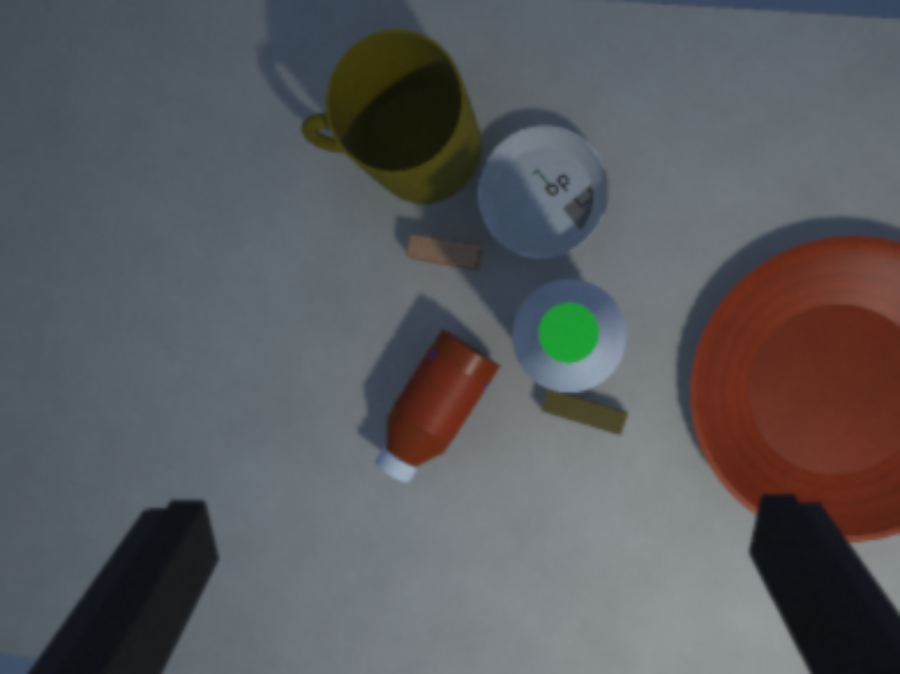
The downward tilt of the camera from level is 80°.
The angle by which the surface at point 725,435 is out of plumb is 66°.
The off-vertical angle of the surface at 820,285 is 68°.
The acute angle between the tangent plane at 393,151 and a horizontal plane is 0°.
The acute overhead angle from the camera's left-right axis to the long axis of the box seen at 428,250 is 10°.
